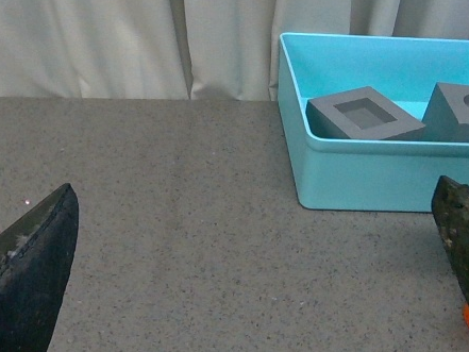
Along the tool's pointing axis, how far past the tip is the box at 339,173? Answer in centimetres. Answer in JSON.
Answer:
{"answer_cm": 25.1}
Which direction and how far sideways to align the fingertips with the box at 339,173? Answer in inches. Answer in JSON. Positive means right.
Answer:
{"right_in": 4.6}
